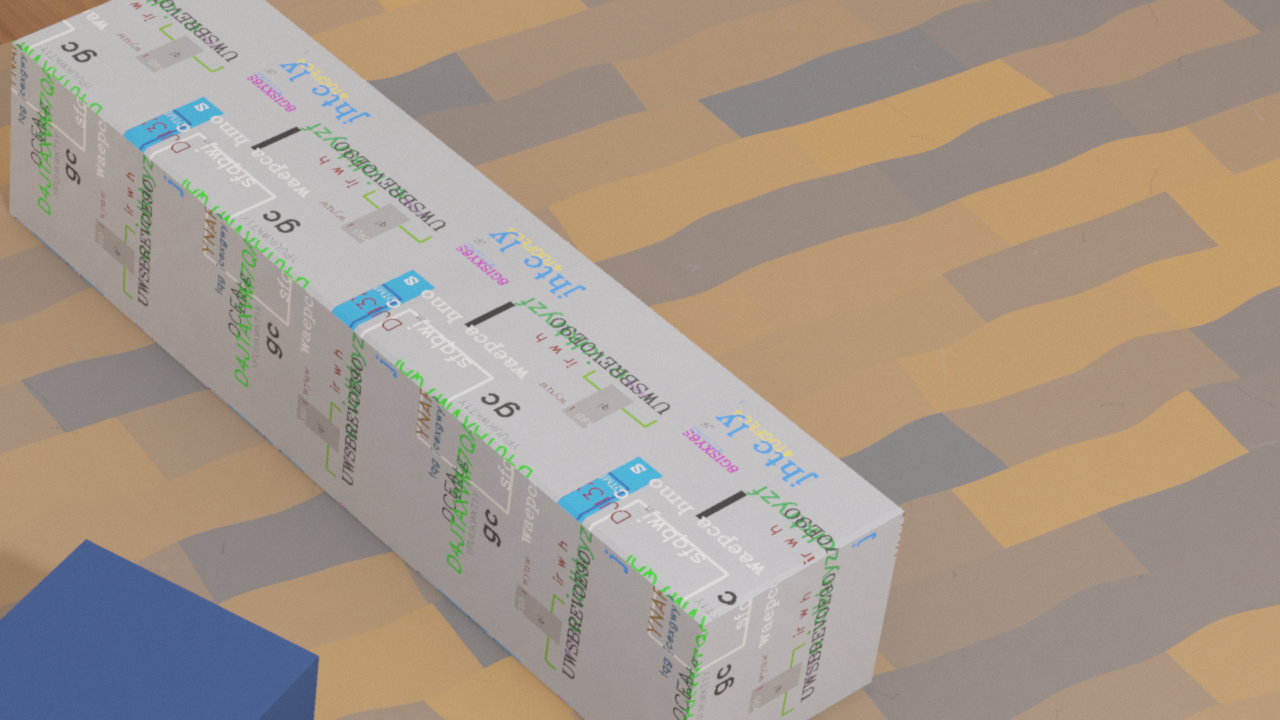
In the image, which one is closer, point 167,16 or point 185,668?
point 185,668

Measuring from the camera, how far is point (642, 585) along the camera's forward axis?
69.4cm

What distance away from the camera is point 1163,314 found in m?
0.818

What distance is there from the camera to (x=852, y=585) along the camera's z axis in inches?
28.05

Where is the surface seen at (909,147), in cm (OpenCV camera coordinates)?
(5.1, -4.0, 84.8)

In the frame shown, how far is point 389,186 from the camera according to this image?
758 mm

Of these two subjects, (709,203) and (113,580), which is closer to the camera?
(113,580)

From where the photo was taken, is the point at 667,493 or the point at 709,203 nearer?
the point at 667,493

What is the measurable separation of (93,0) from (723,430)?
3.698ft

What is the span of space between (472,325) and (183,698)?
101 mm

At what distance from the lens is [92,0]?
1.811 meters

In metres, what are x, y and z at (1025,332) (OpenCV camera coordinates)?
(0.070, -0.005, 0.810)

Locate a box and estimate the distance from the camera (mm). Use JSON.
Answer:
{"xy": [450, 367], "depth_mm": 724}

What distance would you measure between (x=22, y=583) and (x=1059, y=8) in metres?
0.263

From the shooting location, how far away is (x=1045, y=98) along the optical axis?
864 millimetres

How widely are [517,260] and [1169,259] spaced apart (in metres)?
0.146

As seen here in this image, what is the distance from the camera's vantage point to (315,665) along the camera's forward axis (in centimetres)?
66.8

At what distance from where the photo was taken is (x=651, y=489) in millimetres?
707
